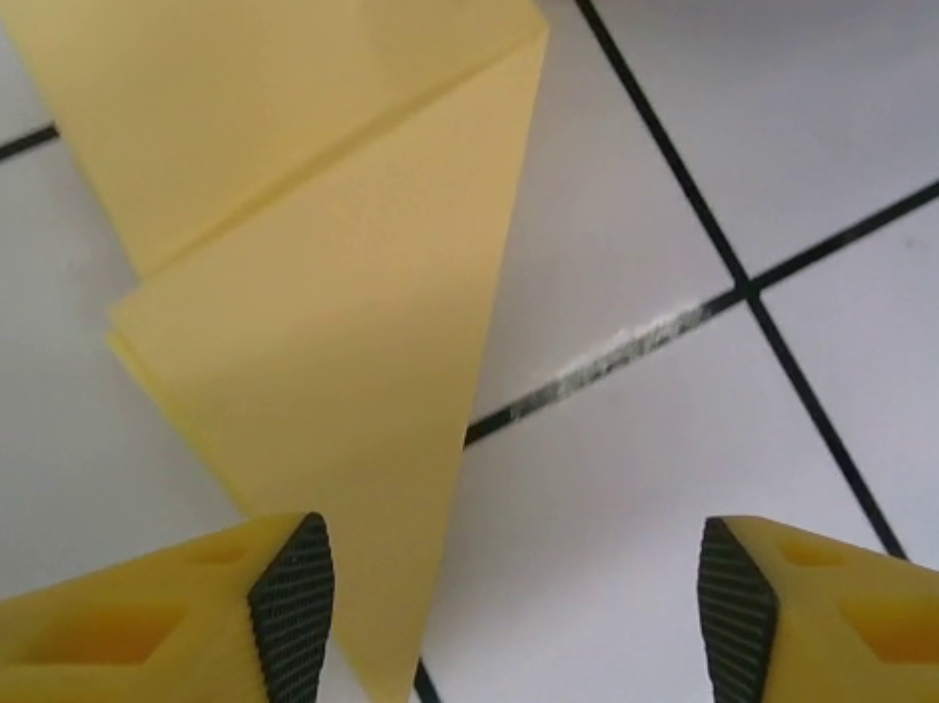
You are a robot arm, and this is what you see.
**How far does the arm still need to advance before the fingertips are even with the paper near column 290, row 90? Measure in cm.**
9.3cm

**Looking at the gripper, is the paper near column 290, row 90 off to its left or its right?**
left

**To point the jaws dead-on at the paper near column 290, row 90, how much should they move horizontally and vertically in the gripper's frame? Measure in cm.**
4.6cm to the left; 3.2cm up

